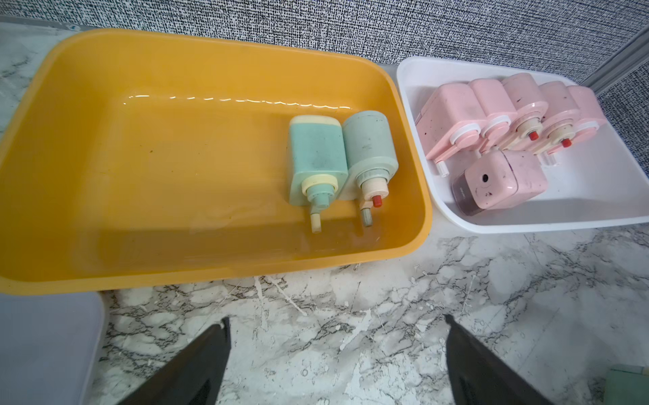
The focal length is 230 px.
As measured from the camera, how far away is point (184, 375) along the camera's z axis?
0.226 feet

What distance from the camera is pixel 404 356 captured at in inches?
9.10

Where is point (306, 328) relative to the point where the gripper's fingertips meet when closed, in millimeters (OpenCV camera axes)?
(-25, 63, 128)

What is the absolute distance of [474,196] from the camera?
0.28m

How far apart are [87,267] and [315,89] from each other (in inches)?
12.03

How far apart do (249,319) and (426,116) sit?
32.0cm

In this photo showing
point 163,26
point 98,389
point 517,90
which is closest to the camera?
point 98,389

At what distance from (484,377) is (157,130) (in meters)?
0.35

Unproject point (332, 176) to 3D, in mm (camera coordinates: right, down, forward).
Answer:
(1, -26, 212)

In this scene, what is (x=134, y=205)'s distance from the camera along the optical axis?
235 millimetres

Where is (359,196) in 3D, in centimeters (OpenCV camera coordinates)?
(3.3, -1.1, 27.4)

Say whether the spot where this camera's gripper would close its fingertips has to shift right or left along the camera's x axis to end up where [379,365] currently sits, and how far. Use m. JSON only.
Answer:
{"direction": "right", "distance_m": 0.046}

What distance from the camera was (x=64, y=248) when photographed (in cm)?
20.1

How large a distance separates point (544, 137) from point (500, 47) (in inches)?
9.25

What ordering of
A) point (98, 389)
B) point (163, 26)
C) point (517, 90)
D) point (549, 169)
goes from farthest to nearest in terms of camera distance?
point (549, 169), point (163, 26), point (517, 90), point (98, 389)

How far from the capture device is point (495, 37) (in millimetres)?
437

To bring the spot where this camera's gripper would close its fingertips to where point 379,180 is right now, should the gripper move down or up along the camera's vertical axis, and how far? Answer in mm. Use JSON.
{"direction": "up", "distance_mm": 74}

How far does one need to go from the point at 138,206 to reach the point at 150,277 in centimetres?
12.3

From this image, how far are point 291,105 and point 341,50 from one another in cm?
18.3

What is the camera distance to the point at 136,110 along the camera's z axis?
0.27 m

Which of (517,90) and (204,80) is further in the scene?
(517,90)

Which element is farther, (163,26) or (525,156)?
(163,26)

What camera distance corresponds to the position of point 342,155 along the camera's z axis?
0.714 ft

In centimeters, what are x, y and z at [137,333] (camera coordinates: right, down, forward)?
(-16.9, 10.4, 19.7)

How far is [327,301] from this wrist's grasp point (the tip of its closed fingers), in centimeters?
14.7

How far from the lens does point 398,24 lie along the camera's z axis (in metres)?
0.40

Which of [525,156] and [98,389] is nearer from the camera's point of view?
[98,389]
